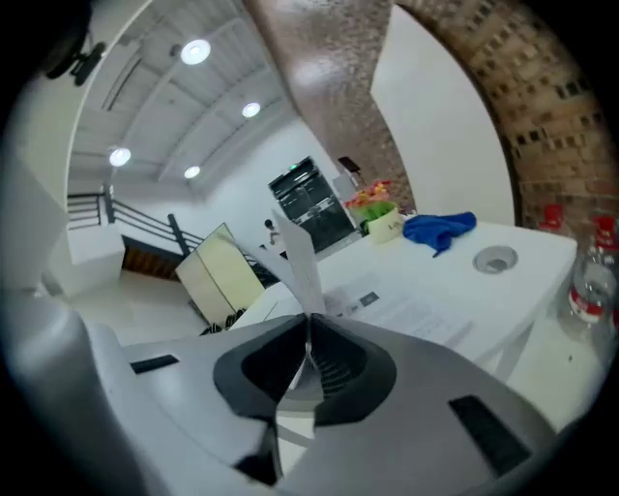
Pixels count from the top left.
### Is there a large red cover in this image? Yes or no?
no

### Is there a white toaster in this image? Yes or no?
no

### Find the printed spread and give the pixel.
x=406, y=311

